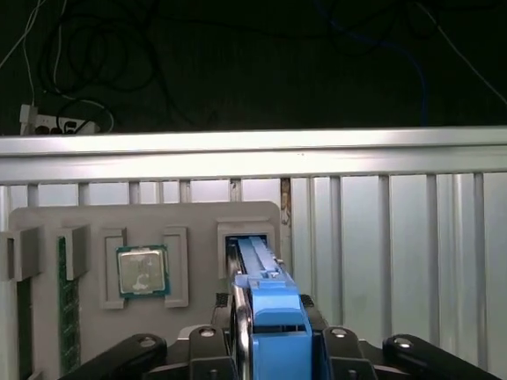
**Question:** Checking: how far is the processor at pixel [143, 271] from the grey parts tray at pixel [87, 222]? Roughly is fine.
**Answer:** 6 cm

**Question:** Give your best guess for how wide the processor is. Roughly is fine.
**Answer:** 4 cm

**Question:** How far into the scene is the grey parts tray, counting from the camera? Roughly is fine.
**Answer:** 26 cm

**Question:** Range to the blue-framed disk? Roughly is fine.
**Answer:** 18 cm

